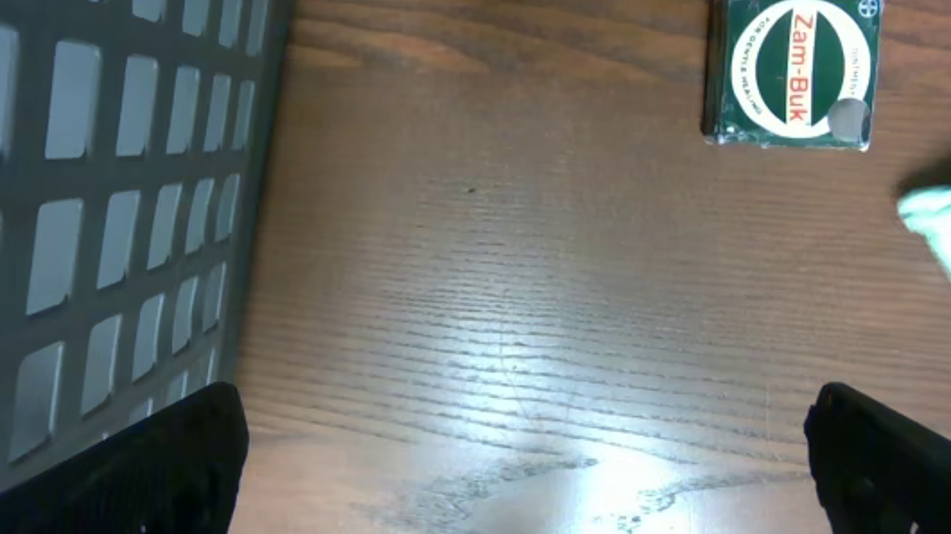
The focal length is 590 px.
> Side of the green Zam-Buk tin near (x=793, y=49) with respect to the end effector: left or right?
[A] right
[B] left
[A] right
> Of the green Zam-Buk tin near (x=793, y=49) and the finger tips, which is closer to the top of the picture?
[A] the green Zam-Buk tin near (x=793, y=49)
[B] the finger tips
[A] the green Zam-Buk tin near (x=793, y=49)
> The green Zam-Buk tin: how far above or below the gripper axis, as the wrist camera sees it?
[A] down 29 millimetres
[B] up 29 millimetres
[B] up 29 millimetres
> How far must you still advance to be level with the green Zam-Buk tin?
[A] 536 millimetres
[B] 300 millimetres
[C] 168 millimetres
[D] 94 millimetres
[C] 168 millimetres
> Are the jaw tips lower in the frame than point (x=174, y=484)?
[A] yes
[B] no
[B] no
